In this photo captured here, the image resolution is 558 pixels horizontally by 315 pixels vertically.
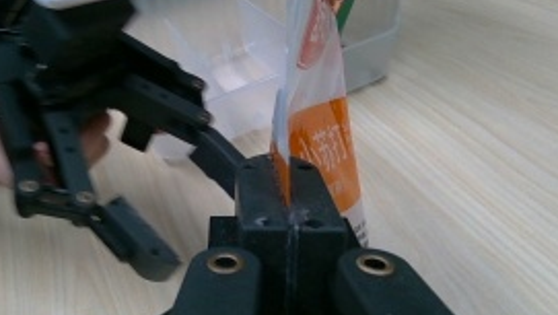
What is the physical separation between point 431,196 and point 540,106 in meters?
0.130

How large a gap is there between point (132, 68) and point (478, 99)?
0.273 m

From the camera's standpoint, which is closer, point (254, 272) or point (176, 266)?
point (254, 272)

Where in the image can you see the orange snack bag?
[318,147]

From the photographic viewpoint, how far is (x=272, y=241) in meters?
0.077

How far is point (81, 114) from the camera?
0.211 metres

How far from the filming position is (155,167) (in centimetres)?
34.8

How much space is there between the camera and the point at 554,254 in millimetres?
261

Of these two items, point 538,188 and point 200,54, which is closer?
point 538,188

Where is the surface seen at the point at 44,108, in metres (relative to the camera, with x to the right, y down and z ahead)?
(-0.106, -0.022, 0.191)

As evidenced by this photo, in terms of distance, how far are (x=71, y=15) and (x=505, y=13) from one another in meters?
0.433

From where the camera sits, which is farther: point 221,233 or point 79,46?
point 79,46

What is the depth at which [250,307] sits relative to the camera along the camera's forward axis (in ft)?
0.198

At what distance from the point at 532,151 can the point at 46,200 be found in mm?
305

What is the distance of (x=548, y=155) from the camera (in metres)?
0.318

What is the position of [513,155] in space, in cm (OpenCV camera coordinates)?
(15.7, -0.1, 32.1)

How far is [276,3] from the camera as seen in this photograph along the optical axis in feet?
1.495

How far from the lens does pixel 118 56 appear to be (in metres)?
0.221
